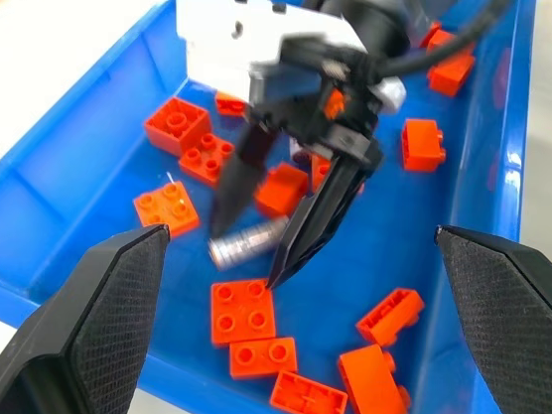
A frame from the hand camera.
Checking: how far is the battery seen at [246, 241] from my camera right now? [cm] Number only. 21.9
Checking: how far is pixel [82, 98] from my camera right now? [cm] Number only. 21.8
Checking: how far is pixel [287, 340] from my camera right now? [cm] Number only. 18.4
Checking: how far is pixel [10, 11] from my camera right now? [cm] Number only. 39.4
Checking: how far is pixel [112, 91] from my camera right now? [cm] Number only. 23.7
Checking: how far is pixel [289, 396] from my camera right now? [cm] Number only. 17.2
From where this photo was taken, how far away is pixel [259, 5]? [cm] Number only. 14.0
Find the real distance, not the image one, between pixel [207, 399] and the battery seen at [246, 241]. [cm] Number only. 9.9
